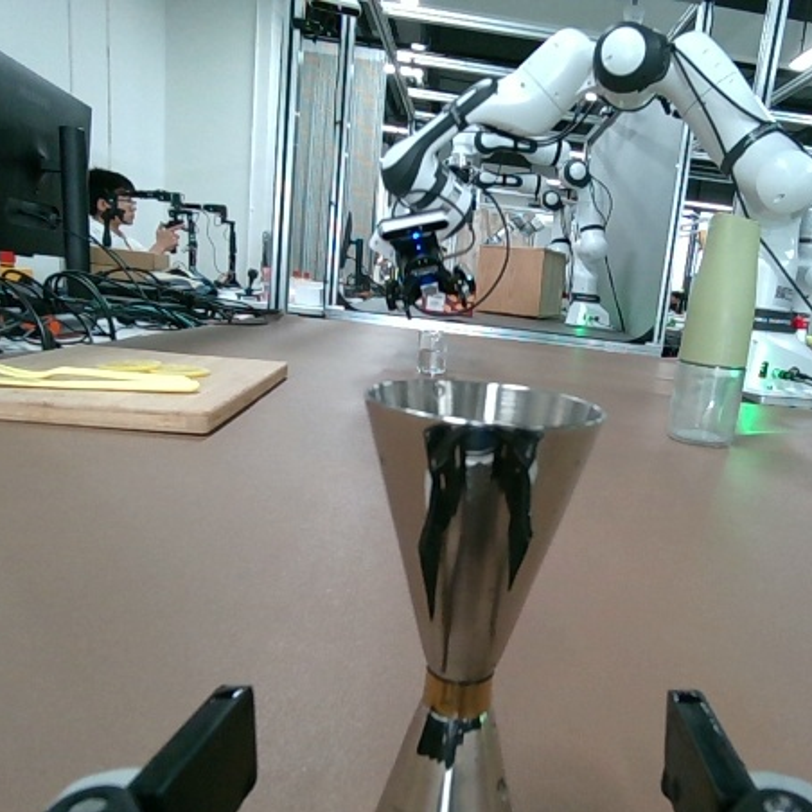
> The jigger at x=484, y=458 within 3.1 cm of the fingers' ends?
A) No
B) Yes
A
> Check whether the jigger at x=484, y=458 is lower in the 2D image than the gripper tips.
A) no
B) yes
A
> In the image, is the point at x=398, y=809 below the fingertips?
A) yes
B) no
A
